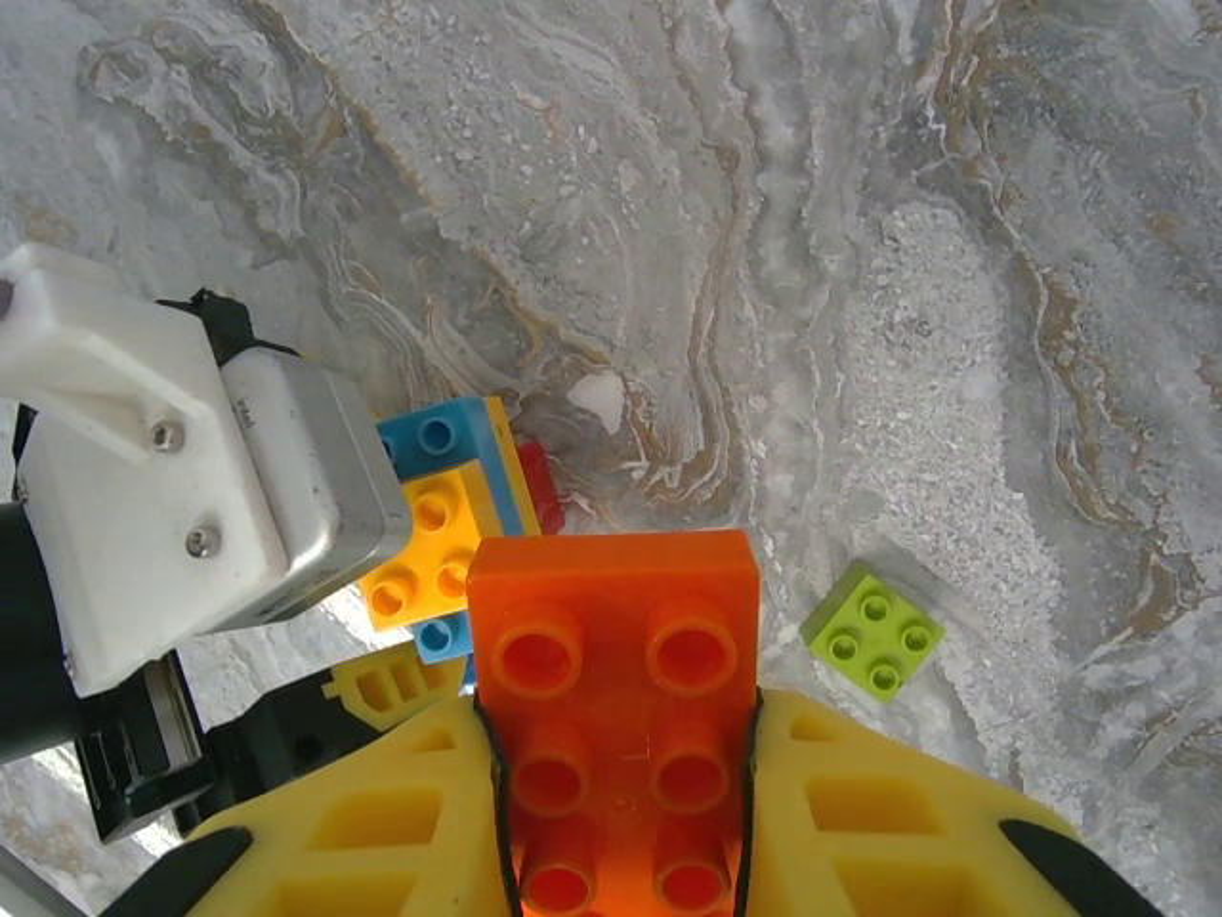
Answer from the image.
If the lime green brick located at <867, 631> got shoved away from the blue brick located at <426, 440>, would it move to the right from the camera's view? yes
If the camera may only move in a straight line, which of the orange lego brick located at <617, 644> or the blue brick located at <426, 440> is the longer trip to bump? the blue brick
If they were matching objects, which would take up more pixels in this wrist-camera shot, the lime green brick located at <867, 631> or the orange lego brick located at <617, 644>? the orange lego brick
Scanning the picture left to right like English text, which would you reach first, the orange lego brick located at <617, 644> or the lime green brick located at <867, 631>? the orange lego brick
Shove the orange lego brick located at <617, 644> toward the blue brick located at <426, 440>: does it go left or right in this picture? left
